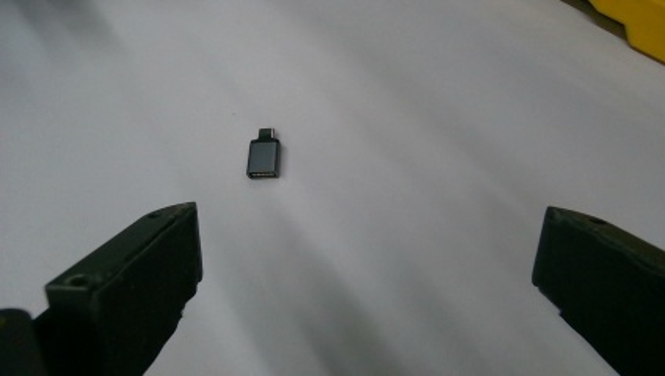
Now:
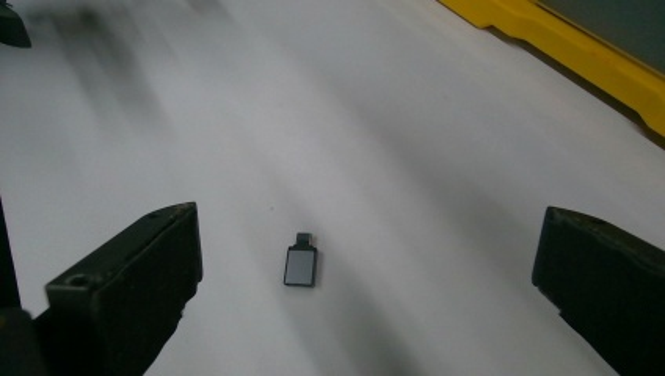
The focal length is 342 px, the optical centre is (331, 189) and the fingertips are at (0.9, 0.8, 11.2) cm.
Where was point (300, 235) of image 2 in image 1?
[262, 130]
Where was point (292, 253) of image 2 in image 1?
[254, 145]
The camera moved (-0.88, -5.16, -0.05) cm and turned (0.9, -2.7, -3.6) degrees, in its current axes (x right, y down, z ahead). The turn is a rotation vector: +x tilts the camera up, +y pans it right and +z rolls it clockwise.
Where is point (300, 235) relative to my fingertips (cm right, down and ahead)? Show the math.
Same point in image 1: (262, 130)
Lens distortion: small
With the camera's turn undone = (262, 130) rotated by (-0.9, 2.7, 3.6) degrees = (282, 132)
Shift in y = 132 − 235 = -103 px
Pixels from centre = 132 − 189 = -57 px
Depth = (focal length × move down − pixels from centre × move ahead) ÷ shift = (342 × (-5.16) − (-57) × (-0.05)) ÷ (-103) = (-1764.72 − 2.85) ÷ (-103) = -1767.57 ÷ (-103) = 17.2 cm
Right of the camera = (x − centre x) × depth ÷ focal length = (300 − 331) × 17.2 ÷ 342 = -1.6 cm
Down from the camera = (y − centre y) × depth ÷ focal length = (235 − 189) × 17.2 ÷ 342 = 2.3 cm
From the fingertips = (right, down, depth) − fingertips = (-1.6, 2.3, 17.2) − (0.9, 0.8, 11.2) = (-2.5, 1.5, 6.0) cm
Between the fingers? no
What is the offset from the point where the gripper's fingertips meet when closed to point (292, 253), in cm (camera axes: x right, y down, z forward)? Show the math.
Same point in image 1: (254, 145)
Lens distortion: small
With the camera's turn undone = (254, 145) rotated by (-0.9, 2.7, 3.6) degrees = (274, 147)
Shift in y = 147 − 253 = -106 px
Pixels from centre = 147 − 189 = -42 px
Depth = (focal length × move down − pixels from centre × move ahead) ÷ shift = (342 × (-5.16) − (-42) × (-0.05)) ÷ (-106) = (-1764.72 − 2.1) ÷ (-106) = -1766.82 ÷ (-106) = 16.7 cm
Right of the camera = (x − centre x) × depth ÷ focal length = (292 − 331) × 16.7 ÷ 342 = -1.9 cm
Down from the camera = (y − centre y) × depth ÷ focal length = (253 − 189) × 16.7 ÷ 342 = 3.1 cm
From the fingertips = (right, down, depth) − fingertips = (-1.9, 3.1, 16.7) − (0.9, 0.8, 11.2) = (-2.8, 2.3, 5.5) cm
Between the fingers? no
